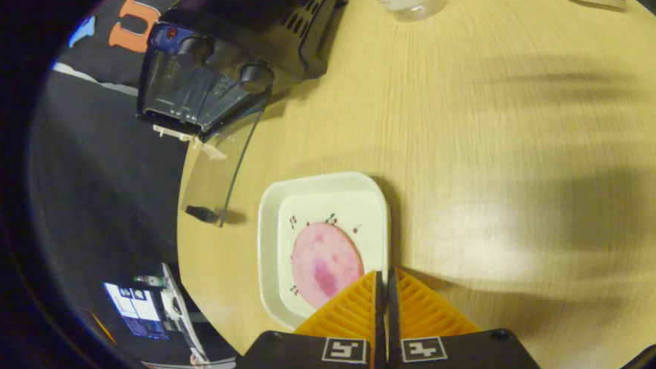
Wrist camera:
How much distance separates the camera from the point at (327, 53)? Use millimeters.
255 mm.
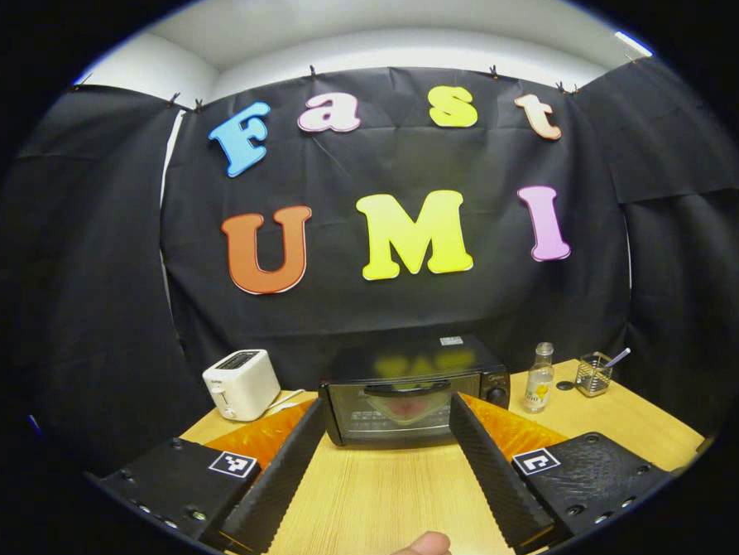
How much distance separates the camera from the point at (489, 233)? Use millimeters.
732 mm.
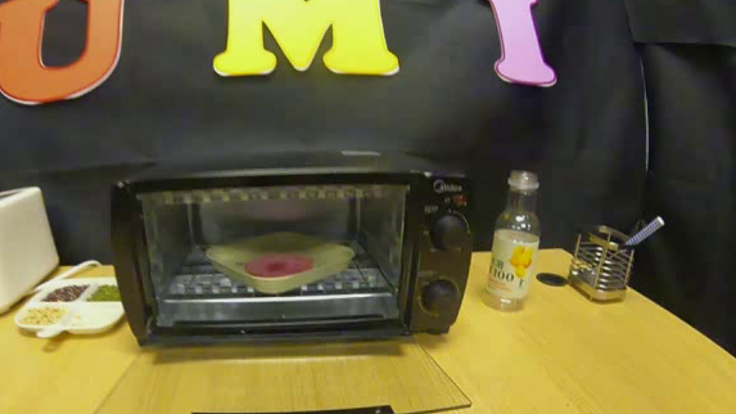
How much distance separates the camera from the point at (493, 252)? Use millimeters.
483 mm.
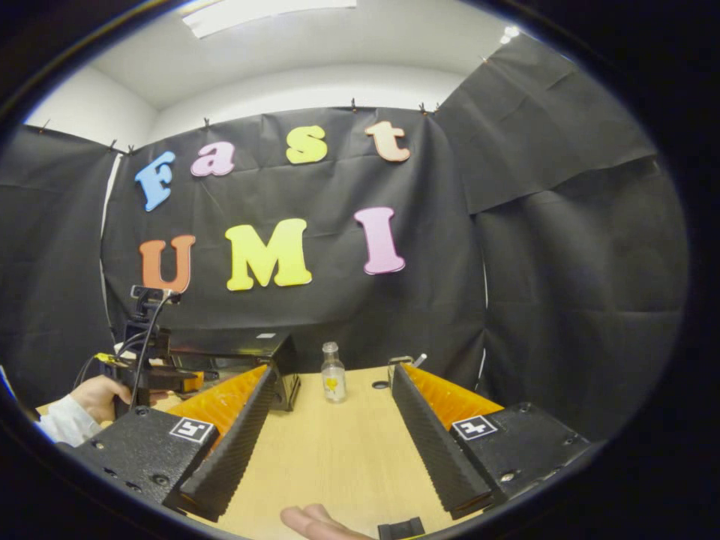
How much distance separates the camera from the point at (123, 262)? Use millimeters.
692 mm.
